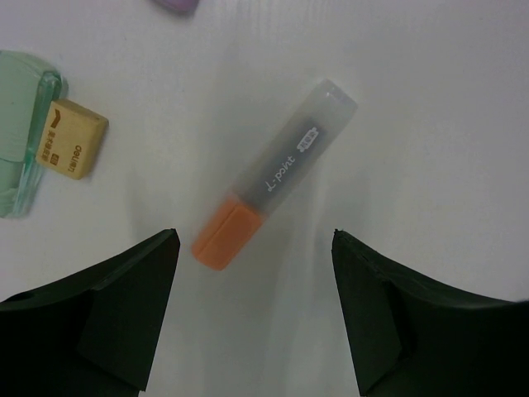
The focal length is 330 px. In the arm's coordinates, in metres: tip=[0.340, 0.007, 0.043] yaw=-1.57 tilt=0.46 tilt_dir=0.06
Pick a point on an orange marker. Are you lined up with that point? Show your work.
Orange marker: pixel (326, 112)
Spot straight below the gripper: (256, 211)
Error right in the picture ≈ 0.035 m
Error up in the picture ≈ 0.052 m
Picture right, in the arm's axes = (cos(yaw), sin(yaw)) = (cos(-1.57), sin(-1.57)) = (0.001, -1.000)
Picture up, in the arm's axes = (-sin(yaw), cos(yaw)) = (1.000, 0.001)
Move = error right × picture right + error up × picture up = 0.035 × (0.001, -1.000) + 0.052 × (1.000, 0.001) = (0.052, -0.035) m
Goal = tip + move = (0.340, 0.007) + (0.052, -0.035) = (0.392, -0.028) m
Distance to move = √(0.052² + (-0.035)²) = 0.063 m
Lined up (within 0.02 m)? 0.063 ≥ 0.02, so no
